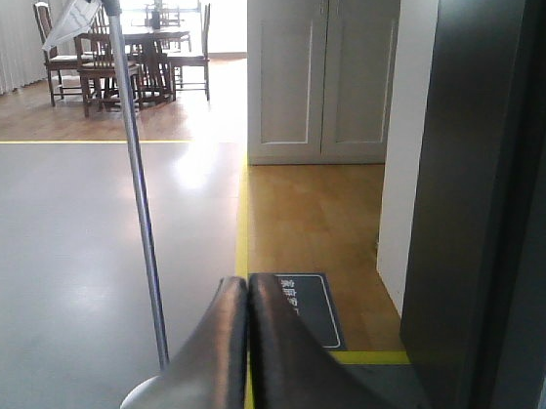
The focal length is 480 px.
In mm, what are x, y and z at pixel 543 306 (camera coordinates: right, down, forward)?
(216, 81, 407)

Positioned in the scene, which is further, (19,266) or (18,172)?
(18,172)

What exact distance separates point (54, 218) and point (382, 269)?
1661mm

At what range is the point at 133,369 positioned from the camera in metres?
1.468

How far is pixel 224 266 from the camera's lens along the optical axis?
2.025 metres

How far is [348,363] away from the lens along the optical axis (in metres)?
1.526

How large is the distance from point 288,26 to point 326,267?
166.7 cm

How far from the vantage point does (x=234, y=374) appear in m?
0.077

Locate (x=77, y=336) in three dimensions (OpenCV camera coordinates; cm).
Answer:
(-65.1, 43.8, 161.1)

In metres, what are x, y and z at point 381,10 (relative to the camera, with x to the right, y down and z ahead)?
(0.657, -1.183, 2.925)

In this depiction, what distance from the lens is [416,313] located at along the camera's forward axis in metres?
1.422

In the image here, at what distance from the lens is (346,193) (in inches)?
109.32

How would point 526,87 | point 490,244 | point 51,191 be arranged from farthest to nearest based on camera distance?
point 51,191, point 490,244, point 526,87

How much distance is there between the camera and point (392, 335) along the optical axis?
1.641 meters

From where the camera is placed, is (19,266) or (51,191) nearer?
(19,266)

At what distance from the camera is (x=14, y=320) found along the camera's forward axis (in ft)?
5.546

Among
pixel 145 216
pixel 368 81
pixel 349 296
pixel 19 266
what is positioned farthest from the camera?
pixel 368 81

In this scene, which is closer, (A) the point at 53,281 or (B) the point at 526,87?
(B) the point at 526,87

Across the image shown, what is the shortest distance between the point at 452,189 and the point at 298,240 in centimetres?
120.0

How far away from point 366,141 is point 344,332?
1.892m

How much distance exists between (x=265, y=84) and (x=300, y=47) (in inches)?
12.76

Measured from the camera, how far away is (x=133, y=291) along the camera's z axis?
1849 mm

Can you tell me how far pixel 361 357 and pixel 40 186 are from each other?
2231 mm
